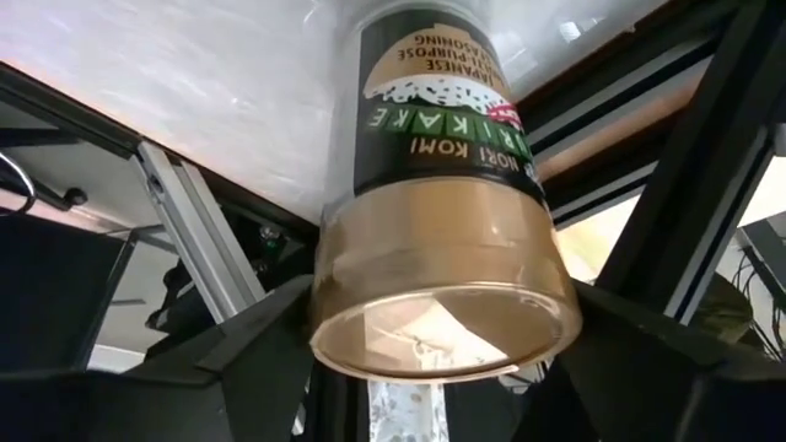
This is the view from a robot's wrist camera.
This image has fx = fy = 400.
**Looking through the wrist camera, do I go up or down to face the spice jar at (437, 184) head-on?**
up

